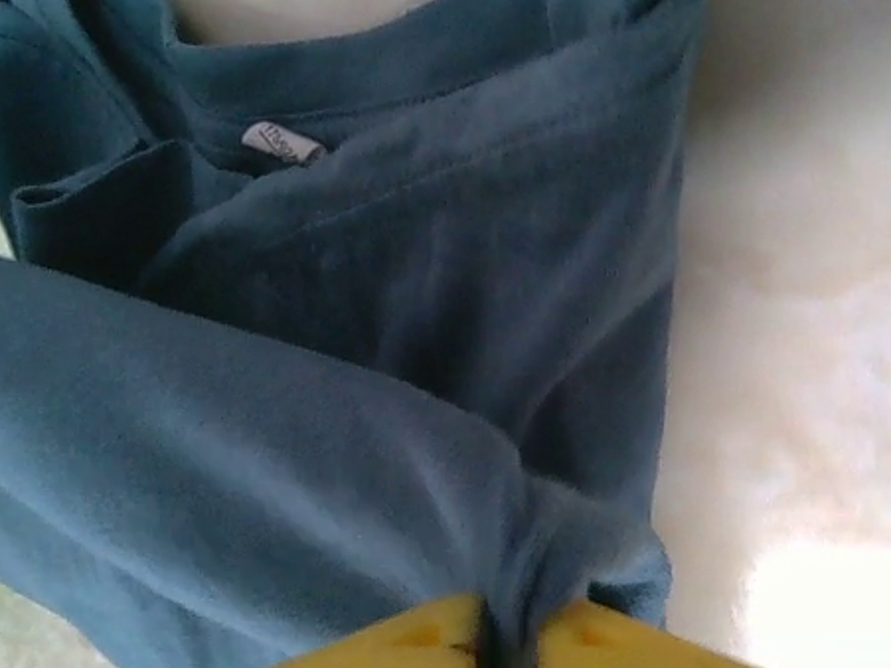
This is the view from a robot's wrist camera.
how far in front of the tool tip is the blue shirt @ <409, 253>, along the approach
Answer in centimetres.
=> Approx. 7.4 centimetres.
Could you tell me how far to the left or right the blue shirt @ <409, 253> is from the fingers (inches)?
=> About 0.7 inches left, I think.
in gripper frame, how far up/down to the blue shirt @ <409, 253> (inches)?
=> Move the gripper 0.9 inches up.
